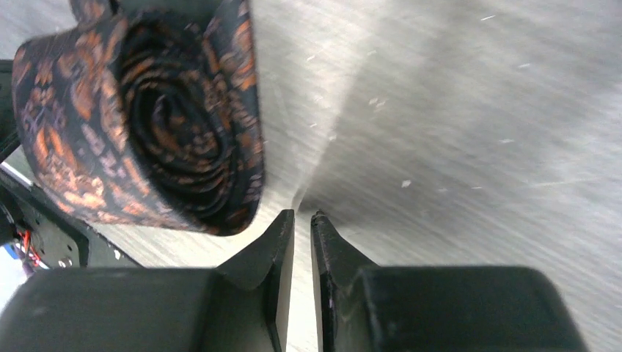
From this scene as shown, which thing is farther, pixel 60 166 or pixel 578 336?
pixel 60 166

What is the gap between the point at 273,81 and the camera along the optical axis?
13.2 centimetres

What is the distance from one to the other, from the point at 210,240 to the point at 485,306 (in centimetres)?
18.2

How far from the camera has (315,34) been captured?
0.382ft

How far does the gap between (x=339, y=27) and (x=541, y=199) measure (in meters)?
0.09

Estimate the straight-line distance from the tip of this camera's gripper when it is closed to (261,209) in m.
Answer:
0.03

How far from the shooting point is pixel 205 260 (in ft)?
0.67

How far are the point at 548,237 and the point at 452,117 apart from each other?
0.05 meters

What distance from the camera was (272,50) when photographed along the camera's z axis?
0.13 m

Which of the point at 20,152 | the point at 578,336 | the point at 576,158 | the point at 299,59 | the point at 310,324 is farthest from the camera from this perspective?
the point at 20,152

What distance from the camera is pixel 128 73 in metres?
0.10

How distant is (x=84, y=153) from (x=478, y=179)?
13.7 centimetres

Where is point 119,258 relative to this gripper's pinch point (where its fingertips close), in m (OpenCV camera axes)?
(-0.149, 0.046, 0.106)

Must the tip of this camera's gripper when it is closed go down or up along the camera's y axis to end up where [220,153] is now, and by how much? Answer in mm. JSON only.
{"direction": "up", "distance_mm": 29}

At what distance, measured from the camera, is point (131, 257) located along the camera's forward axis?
9.69 inches

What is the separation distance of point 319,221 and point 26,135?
0.11 metres

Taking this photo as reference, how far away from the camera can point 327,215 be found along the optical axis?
148 millimetres

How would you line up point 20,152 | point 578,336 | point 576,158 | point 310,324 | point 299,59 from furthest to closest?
point 20,152, point 310,324, point 299,59, point 576,158, point 578,336

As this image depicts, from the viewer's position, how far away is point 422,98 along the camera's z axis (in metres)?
0.11

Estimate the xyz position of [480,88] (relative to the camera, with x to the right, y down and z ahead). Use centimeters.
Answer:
(5.6, -2.9, 10.1)

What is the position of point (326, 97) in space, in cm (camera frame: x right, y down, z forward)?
(0.7, -3.2, 12.4)

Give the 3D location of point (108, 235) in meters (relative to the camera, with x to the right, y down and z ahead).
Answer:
(-0.157, 0.044, 0.249)

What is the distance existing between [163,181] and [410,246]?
0.333 ft

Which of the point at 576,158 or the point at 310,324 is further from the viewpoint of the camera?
the point at 310,324

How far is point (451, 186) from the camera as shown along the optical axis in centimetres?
11.7

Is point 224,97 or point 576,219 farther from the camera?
point 224,97

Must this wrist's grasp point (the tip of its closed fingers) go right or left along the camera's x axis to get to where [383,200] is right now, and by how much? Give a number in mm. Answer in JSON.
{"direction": "right", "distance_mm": 35}
